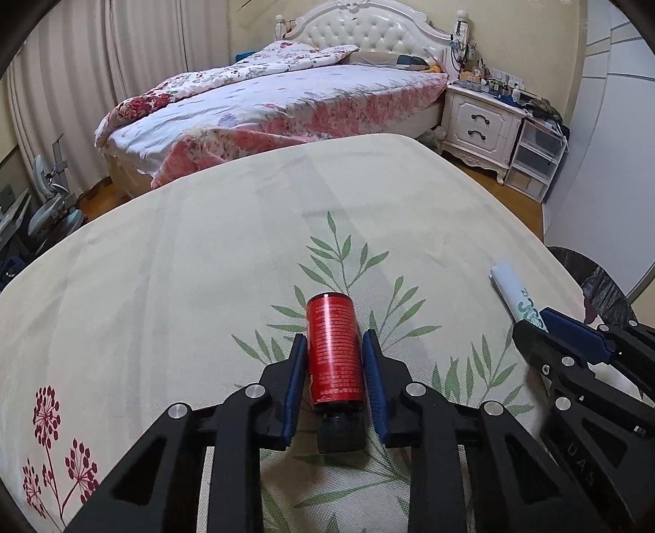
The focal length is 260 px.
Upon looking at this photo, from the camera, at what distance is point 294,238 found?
18.1cm

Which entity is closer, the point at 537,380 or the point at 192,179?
the point at 537,380

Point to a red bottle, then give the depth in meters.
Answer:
(334, 349), 0.102 meters

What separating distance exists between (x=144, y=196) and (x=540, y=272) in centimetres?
40.2

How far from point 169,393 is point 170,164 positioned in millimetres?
375

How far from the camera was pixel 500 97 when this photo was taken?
1.133 meters

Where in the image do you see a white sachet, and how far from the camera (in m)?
(515, 291), 0.126 m

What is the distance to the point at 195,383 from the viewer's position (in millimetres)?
113

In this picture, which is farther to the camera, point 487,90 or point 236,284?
point 487,90

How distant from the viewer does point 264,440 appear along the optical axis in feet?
0.203

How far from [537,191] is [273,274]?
1.922 m

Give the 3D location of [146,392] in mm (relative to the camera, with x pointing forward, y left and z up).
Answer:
(107, 103, -69)

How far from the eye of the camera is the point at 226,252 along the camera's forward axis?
0.175m

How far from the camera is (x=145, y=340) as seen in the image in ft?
0.423

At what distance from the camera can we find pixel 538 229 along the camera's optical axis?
3.736 feet

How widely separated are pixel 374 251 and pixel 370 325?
0.055 metres

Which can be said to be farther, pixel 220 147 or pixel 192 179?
pixel 220 147

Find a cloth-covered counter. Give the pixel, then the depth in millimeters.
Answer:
(204, 255), 174 millimeters

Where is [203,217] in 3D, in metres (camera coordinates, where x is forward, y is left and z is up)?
(0.205, 0.107, 0.043)

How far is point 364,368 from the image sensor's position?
0.325 feet
